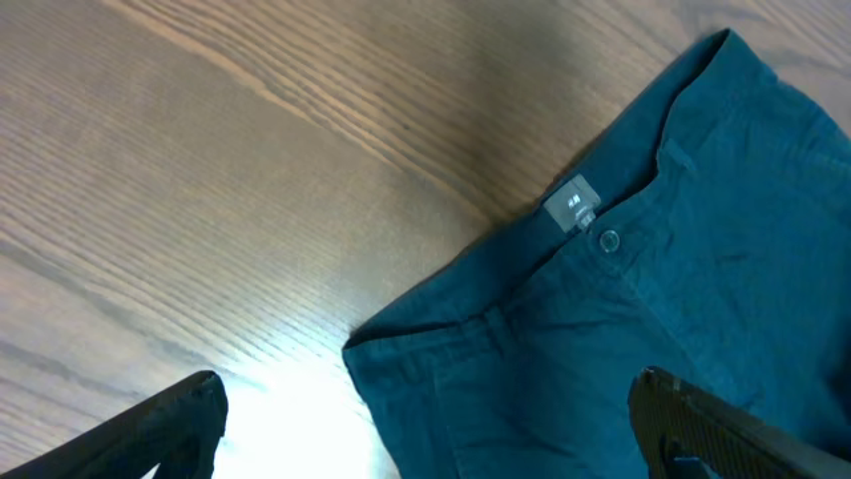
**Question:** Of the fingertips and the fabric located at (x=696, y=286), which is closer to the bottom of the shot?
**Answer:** the fingertips

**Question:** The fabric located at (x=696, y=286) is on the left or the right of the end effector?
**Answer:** right

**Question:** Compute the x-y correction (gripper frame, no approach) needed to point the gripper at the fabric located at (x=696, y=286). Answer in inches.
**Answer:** right: 8.7 in; down: 4.6 in

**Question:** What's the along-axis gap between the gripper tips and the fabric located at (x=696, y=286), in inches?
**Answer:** roughly 9.1 in

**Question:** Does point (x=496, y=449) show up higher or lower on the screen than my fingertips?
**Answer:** lower

